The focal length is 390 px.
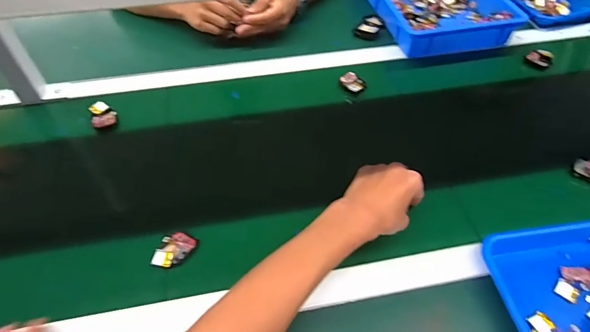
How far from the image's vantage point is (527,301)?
451mm

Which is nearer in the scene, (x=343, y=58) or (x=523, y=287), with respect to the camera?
(x=523, y=287)

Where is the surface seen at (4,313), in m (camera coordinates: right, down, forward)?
(-0.382, 0.193, 0.513)

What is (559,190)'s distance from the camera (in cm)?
59.3

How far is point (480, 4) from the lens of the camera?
2.817ft

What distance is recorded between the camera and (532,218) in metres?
0.596

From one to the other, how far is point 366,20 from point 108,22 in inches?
22.11

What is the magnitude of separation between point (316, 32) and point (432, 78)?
0.937ft

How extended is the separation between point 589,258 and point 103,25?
3.185 ft

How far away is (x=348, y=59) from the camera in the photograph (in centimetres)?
76.8

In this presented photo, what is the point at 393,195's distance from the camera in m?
0.438

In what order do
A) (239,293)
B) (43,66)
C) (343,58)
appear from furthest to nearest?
(43,66)
(343,58)
(239,293)

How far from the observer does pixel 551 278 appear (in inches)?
18.74

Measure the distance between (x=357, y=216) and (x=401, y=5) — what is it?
2.059ft

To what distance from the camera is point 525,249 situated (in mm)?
477

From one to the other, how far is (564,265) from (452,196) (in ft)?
0.519

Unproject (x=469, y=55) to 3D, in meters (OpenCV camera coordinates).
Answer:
(0.343, -0.218, 0.768)

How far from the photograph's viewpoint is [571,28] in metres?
0.840

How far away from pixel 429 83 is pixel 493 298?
1.343 feet

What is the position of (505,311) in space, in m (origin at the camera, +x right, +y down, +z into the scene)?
(0.232, 0.161, 0.431)

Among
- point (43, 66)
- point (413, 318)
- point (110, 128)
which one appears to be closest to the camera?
point (413, 318)

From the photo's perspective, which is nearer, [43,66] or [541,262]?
[541,262]

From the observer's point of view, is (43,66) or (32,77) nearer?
(32,77)
